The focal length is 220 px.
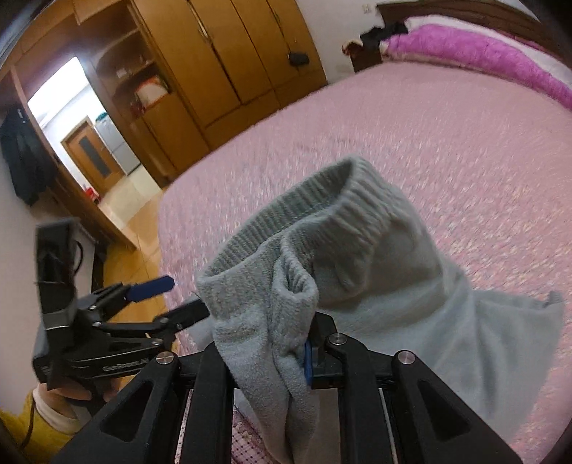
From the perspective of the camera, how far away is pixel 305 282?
0.269ft

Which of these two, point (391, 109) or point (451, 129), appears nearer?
point (451, 129)

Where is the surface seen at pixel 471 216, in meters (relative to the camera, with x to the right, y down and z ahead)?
(0.181, -0.018, 0.162)

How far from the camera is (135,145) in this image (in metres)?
1.502

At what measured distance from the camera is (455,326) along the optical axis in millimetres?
109

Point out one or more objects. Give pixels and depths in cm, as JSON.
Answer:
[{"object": "open wardrobe shelf", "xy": [147, 94], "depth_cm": 122.8}, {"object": "ribbed waistband", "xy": [303, 203], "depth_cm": 11.0}]

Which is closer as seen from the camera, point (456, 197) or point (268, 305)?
point (268, 305)

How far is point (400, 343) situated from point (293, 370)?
0.088 meters

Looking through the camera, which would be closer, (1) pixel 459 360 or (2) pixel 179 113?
(1) pixel 459 360

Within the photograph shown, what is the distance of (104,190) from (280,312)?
4.674m

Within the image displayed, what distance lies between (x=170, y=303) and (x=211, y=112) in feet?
5.651

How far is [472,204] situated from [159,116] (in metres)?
1.872

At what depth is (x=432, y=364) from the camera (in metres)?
0.100

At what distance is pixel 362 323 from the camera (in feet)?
0.430

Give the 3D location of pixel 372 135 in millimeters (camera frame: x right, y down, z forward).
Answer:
(143, -162, 327)

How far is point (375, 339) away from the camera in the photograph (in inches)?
4.99

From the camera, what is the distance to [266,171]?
0.346 metres

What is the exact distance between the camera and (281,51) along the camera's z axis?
161.3 cm
